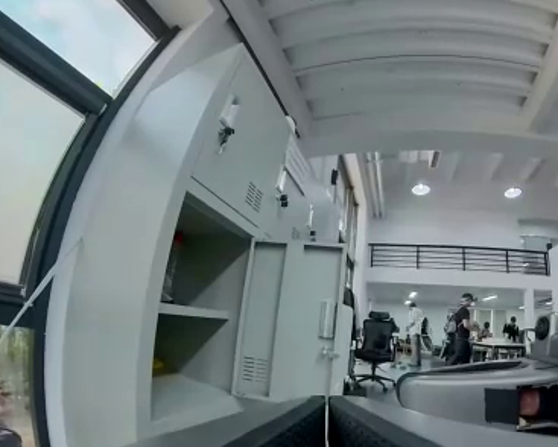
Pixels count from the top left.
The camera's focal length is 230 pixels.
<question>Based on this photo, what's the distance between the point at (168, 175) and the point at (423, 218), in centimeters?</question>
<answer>646.5 cm</answer>
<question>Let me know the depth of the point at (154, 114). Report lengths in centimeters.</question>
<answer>63.3 cm</answer>
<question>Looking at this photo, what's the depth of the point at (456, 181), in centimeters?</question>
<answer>518.2 cm</answer>
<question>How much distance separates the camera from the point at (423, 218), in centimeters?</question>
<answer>549.4 cm</answer>
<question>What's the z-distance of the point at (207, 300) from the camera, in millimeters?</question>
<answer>637 mm</answer>
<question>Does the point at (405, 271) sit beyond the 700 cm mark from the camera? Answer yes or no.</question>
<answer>no</answer>
